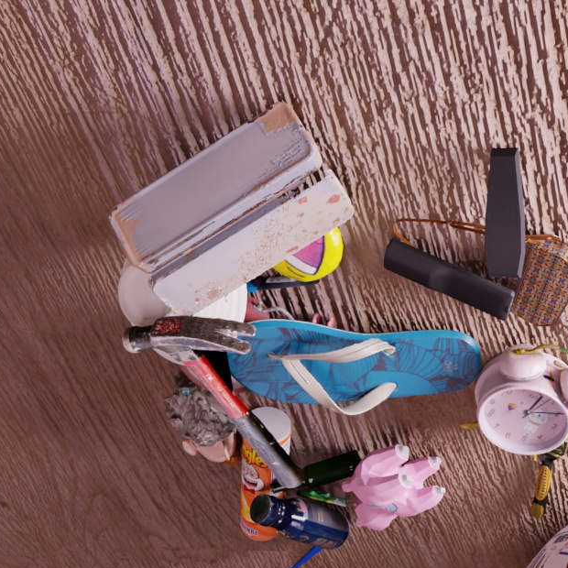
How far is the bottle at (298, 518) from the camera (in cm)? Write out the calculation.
Edges: (250, 504), (348, 534)
True size across the line of sight ≈ 13.9 cm
Size in pixels = sqrt((348 - 250)^2 + (534 - 504)^2) = 102 px
Focal length ≈ 840 px
Depth = focal length * true size / size in pixels = 840 * 13.9 / 102 = 114.5 cm
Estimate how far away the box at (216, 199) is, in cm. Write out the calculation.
Edges: (120, 307), (334, 174)
True size across the line of sight ≈ 25.4 cm
Size in pixels = sqrt((334 - 120)^2 + (307 - 174)^2) = 252 px
Depth = focal length * true size / size in pixels = 840 * 25.4 / 252 = 84.7 cm
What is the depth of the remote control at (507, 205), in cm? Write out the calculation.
Edges: (505, 148), (505, 279)
True size across the line of sight ≈ 12.6 cm
Size in pixels = 279 - 148 = 131 px
Depth = focal length * true size / size in pixels = 840 * 12.6 / 131 = 80.8 cm
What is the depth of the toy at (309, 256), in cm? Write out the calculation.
Edges: (276, 272), (341, 233)
True size across the line of sight ≈ 8.3 cm
Size in pixels = sqrt((341 - 276)^2 + (272 - 233)^2) = 76 px
Depth = focal length * true size / size in pixels = 840 * 8.3 / 76 = 91.7 cm
